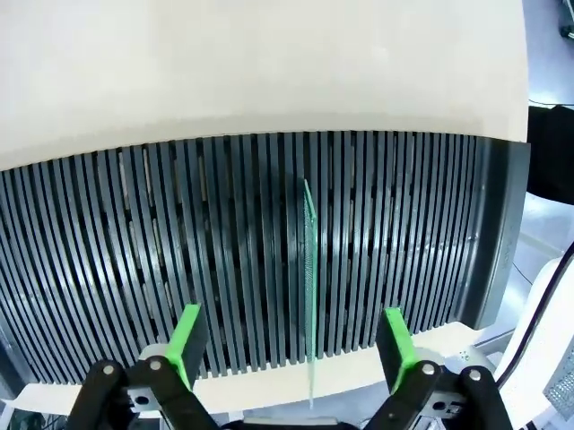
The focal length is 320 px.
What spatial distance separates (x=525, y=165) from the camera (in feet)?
0.709

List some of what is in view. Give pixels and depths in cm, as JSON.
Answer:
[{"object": "rack", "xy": [161, 234], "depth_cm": 18.8}, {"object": "BCB", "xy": [310, 270], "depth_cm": 21.9}]

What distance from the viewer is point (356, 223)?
0.220 metres

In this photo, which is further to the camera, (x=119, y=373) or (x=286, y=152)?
(x=286, y=152)

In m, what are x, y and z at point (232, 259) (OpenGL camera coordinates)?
(-0.035, -0.023, -0.207)

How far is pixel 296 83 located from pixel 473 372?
0.628 feet

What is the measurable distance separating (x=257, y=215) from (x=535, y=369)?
0.698 meters

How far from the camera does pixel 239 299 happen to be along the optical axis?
220 millimetres

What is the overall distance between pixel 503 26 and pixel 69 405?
0.575 meters

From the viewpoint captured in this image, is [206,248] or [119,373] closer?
[119,373]

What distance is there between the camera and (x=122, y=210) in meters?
0.176

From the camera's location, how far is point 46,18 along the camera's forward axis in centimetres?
14.0

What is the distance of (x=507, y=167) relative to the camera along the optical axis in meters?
0.216

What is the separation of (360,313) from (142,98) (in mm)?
222

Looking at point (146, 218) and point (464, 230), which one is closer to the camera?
point (146, 218)

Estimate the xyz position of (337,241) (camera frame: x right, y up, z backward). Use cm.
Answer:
(3.5, -1.2, -21.9)

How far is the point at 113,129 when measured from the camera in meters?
0.180

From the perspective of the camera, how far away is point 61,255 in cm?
17.4
